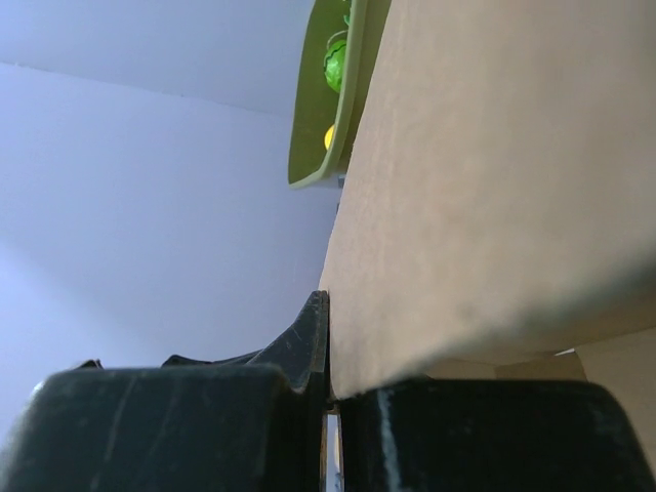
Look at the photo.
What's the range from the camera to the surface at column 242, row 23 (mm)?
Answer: Roughly 636 millimeters.
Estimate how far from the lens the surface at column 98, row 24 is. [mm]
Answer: 651 millimeters or so.
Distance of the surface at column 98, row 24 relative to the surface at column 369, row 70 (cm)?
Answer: They're about 57.0 centimeters apart.
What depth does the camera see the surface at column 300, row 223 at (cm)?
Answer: Roughly 85.4 centimeters.
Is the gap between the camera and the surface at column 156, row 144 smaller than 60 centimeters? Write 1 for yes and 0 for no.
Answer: 0
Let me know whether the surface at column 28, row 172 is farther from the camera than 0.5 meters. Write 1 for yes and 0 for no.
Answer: 1
